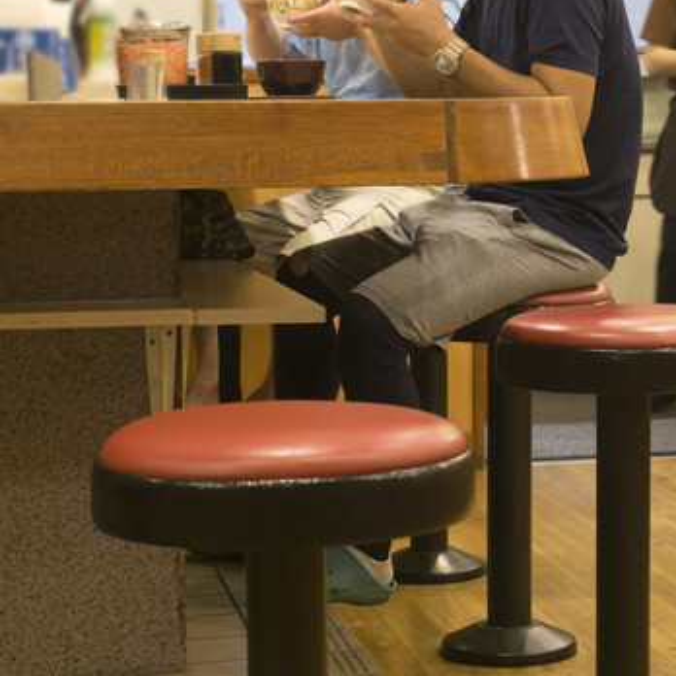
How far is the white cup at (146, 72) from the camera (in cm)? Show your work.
Opposite edges: (148, 50), (148, 101)
Actual size ≈ 6.2 cm
Size in the image = 101 - 50 = 51 px
Focal length ≈ 2830 px
Distance = focal length · actual size / size in the image = 2830 · 6.2 / 51 = 344.0 cm
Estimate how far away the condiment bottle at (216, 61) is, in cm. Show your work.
Opposite edges: (219, 32), (219, 84)
Actual size ≈ 7.4 cm
Size in the image = 84 - 32 = 52 px
Distance = focal length · actual size / size in the image = 2830 · 7.4 / 52 = 402.7 cm
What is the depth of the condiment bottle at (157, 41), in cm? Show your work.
Opposite edges: (115, 54), (188, 54)
Actual size ≈ 10.3 cm
Size in the image = 188 - 115 = 73 px
Distance = focal length · actual size / size in the image = 2830 · 10.3 / 73 = 399.3 cm
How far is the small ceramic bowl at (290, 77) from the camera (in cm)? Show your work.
Opposite edges: (258, 76), (324, 76)
Actual size ≈ 8.8 cm
Size in the image = 324 - 258 = 66 px
Distance = focal length · actual size / size in the image = 2830 · 8.8 / 66 = 377.3 cm
